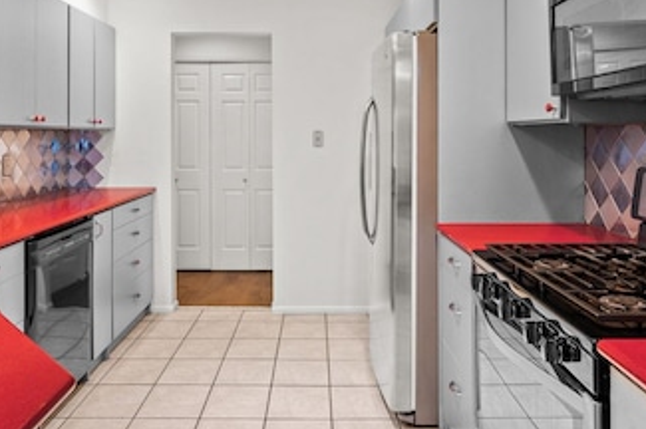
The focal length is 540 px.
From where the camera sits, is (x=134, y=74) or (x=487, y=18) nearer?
(x=487, y=18)

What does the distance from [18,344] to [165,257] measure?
318 centimetres

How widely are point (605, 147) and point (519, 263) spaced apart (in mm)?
934

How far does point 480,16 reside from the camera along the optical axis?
2327 mm

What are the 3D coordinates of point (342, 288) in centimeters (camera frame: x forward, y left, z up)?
(428, -15, -55)

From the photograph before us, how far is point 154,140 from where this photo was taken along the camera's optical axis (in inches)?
162

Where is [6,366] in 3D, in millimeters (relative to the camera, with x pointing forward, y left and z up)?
(976, 560, -262)

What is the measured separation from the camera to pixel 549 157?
2.43 meters

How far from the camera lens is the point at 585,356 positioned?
1.19m

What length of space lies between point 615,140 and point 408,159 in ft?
2.76

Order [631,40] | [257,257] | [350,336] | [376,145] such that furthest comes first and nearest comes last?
[257,257]
[350,336]
[376,145]
[631,40]

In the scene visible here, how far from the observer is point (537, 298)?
4.70ft

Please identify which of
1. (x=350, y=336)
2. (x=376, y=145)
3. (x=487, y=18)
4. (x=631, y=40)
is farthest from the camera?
(x=350, y=336)

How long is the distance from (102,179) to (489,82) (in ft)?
10.1

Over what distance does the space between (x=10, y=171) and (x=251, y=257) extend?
2653mm

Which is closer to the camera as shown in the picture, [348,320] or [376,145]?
[376,145]

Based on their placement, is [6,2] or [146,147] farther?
[146,147]

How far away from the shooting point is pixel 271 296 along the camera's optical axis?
4688mm

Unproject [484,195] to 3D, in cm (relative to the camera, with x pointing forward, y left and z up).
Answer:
(245, -72, 10)

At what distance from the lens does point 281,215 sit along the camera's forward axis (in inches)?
166

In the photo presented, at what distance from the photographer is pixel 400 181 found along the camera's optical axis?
2527 mm

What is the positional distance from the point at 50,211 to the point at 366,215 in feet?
5.66

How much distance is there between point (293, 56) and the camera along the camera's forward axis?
13.2ft
